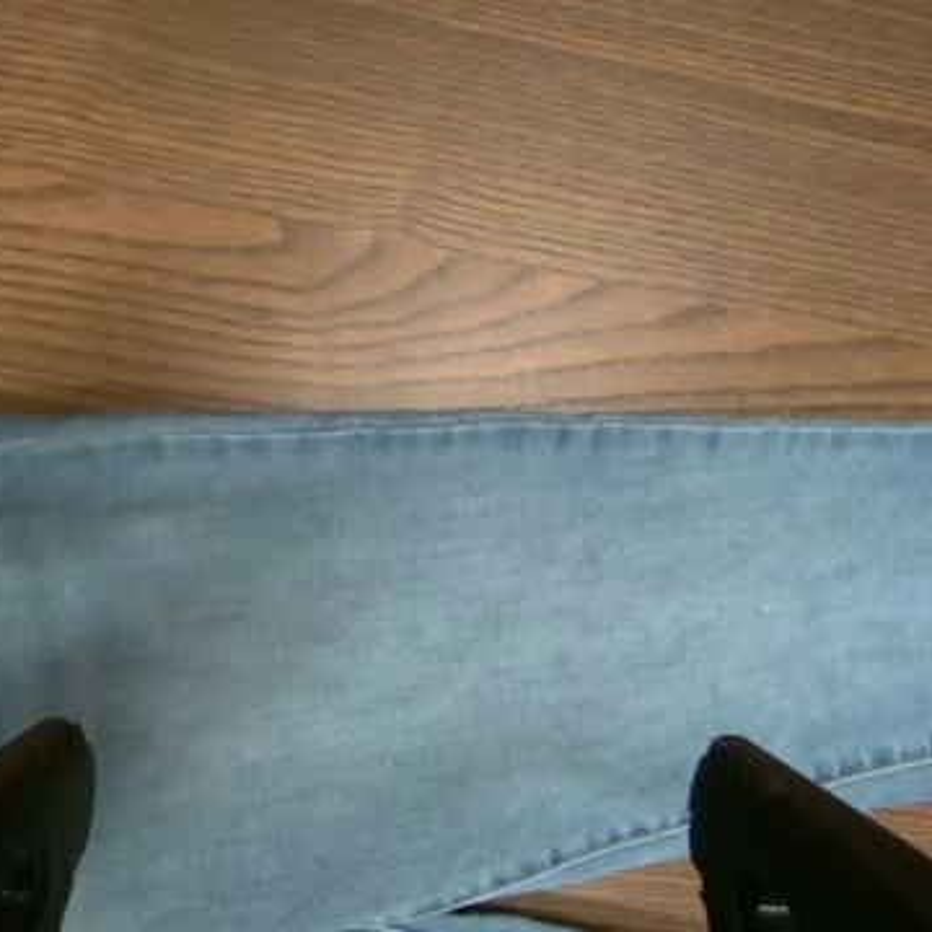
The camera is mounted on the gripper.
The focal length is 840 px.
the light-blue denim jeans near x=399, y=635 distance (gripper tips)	25 centimeters
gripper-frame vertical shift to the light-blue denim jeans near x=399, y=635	down by 14 centimeters
